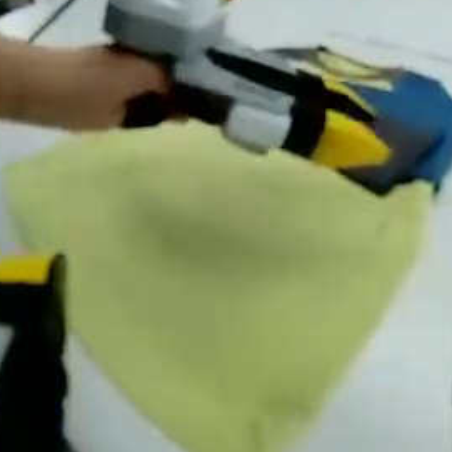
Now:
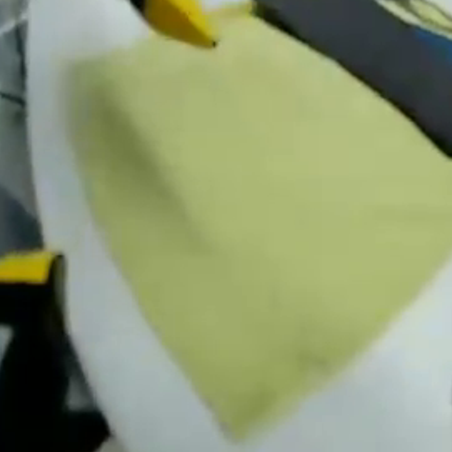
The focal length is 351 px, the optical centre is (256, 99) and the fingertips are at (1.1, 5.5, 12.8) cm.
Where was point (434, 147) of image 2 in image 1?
[363, 190]
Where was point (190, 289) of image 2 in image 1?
[158, 361]
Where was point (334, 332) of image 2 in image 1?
[303, 377]
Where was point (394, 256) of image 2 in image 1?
[343, 297]
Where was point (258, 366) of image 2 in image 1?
[238, 418]
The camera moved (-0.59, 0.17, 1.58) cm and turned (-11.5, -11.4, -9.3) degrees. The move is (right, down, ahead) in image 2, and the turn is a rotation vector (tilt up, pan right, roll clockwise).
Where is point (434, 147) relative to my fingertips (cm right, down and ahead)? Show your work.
In image 1: (363, 190)
Lens distortion: too large to triangulate
Depth ≈ 23.4 cm
Right of the camera ≈ 13.1 cm
Down from the camera ≈ 3.5 cm
Offset = (right, down, depth) − fingertips = (13.1, 3.5, 23.4) − (1.1, 5.5, 12.8) = (12.0, -2.0, 10.6) cm
Between the fingers? no
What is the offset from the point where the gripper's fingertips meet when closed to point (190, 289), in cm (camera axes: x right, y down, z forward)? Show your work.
In image 1: (158, 361)
Lens distortion: too large to triangulate
Depth ≈ 17.3 cm
Right of the camera ≈ -3.7 cm
Down from the camera ≈ 10.6 cm
Offset = (right, down, depth) − fingertips = (-3.7, 10.6, 17.3) − (1.1, 5.5, 12.8) = (-4.8, 5.1, 4.5) cm
Between the fingers? no
